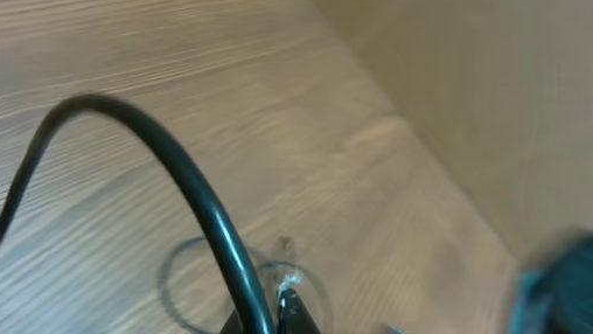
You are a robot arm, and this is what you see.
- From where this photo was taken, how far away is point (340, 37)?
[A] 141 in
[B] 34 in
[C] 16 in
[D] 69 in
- [B] 34 in
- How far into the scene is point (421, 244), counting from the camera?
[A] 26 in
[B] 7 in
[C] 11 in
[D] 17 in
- [A] 26 in
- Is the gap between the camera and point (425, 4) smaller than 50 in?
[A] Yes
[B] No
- [A] Yes
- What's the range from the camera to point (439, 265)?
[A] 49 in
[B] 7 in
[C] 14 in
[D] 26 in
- [D] 26 in
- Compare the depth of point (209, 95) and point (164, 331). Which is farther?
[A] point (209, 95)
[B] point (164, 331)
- [A] point (209, 95)
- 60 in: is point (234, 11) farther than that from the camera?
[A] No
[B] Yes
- [A] No
